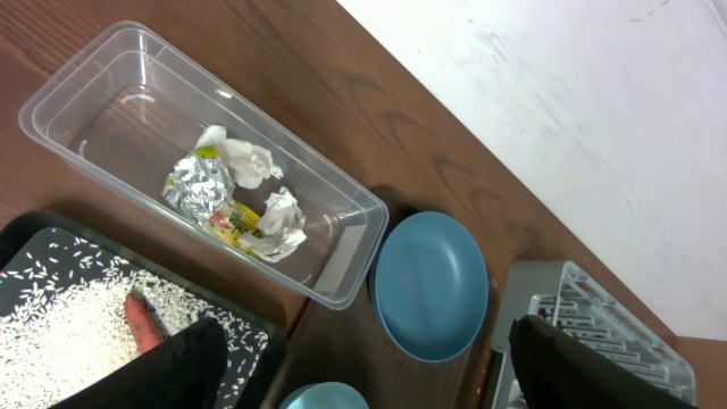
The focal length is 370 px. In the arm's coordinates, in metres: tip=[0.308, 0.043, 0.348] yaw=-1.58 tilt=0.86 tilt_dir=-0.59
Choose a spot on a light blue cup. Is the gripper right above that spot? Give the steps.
Light blue cup: at (326, 392)
Going straight down, the gripper lands at: (183, 299)
Gap right in the picture ≈ 0.150 m
Gap up in the picture ≈ -0.100 m
Picture right, in the arm's axes = (cos(yaw), sin(yaw)) = (cos(-1.58), sin(-1.58)) = (-0.009, -1.000)
Picture up, in the arm's axes = (-sin(yaw), cos(yaw)) = (1.000, -0.009)
Move = gap right × picture right + gap up × picture up = 0.150 × (-0.009, -1.000) + (-0.100) × (1.000, -0.009) = (-0.101, -0.149) m
Goal = tip + move = (0.308, 0.043) + (-0.101, -0.149) = (0.207, -0.106) m
Distance to move = √((-0.101)² + (-0.149)²) = 0.180 m
Lined up (within 0.02 m)? 0.180 ≥ 0.02, so no
